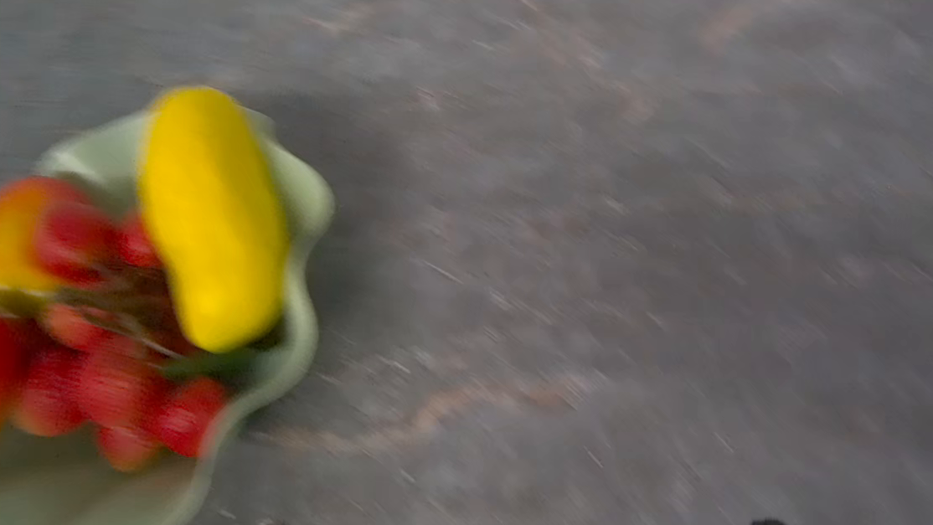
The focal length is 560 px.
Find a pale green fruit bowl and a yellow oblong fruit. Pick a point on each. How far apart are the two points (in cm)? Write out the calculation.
Pale green fruit bowl: at (43, 500), depth ≈ 26.8 cm
Yellow oblong fruit: at (210, 199), depth ≈ 25.7 cm
Gap in the image plane ≈ 15.9 cm
Depth gap = 26.8 - 25.7 = 1.1 cm
Total distance = √(gap in the image plane² + depth gap²) = √(15.9² + 1.1²) = 15.9 cm
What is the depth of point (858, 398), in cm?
25.1
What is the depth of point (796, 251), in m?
0.28
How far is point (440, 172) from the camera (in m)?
0.35
